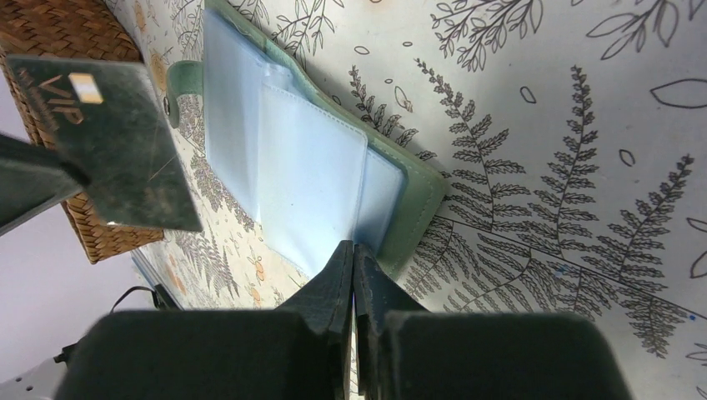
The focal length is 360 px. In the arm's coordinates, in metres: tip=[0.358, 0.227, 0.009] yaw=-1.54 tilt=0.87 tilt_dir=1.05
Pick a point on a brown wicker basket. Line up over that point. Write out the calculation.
Brown wicker basket: at (62, 28)
Where the gripper would land: (367, 241)
Gap right in the picture ≈ -0.268 m
Gap up in the picture ≈ 0.084 m
Picture right, in the arm's axes = (cos(yaw), sin(yaw)) = (cos(-1.54), sin(-1.54)) = (0.031, -1.000)
Picture up, in the arm's axes = (-sin(yaw), cos(yaw)) = (1.000, 0.031)
Move = gap right * picture right + gap up * picture up = -0.268 * (0.031, -1.000) + 0.084 * (1.000, 0.031) = (0.076, 0.271) m
New position = tip + move = (0.358, 0.227) + (0.076, 0.271) = (0.434, 0.498) m
Distance to move = sqrt(0.076^2 + 0.271^2) = 0.281 m
Lined up already (within 0.02 m)? 0.281 >= 0.02, so no
